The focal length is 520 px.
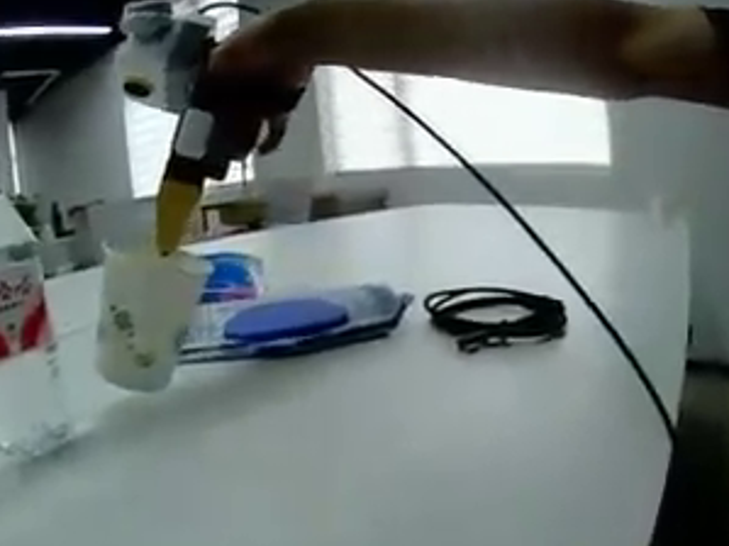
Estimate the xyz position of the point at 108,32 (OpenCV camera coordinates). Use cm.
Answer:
(-232.7, -236.9, 409.6)

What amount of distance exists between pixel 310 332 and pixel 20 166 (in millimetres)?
7377

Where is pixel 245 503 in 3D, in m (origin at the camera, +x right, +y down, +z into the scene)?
(-0.052, 0.101, 0.206)

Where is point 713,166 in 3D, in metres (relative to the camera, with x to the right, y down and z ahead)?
(1.523, -0.503, 1.841)

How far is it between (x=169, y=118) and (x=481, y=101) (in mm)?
2728

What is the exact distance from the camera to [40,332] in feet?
0.79

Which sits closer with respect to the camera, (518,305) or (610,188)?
(518,305)

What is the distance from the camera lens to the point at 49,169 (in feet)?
17.96

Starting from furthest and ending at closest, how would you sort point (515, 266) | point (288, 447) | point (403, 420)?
point (515, 266) > point (403, 420) > point (288, 447)

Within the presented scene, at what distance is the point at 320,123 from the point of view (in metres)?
3.10

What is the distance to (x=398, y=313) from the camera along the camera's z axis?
0.44 m

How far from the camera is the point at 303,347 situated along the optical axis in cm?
40.1

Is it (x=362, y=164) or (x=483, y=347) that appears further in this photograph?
(x=362, y=164)

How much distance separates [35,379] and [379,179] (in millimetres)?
2812

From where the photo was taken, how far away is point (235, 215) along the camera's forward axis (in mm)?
3106

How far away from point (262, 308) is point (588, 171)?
2.16 metres

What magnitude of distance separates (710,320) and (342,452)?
2.35 metres

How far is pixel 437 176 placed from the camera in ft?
8.99

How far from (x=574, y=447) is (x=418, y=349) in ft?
0.58

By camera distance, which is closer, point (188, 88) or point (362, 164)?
point (188, 88)

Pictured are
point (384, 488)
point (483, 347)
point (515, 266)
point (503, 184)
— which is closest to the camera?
point (384, 488)

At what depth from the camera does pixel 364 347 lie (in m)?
0.41

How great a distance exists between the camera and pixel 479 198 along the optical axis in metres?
2.63
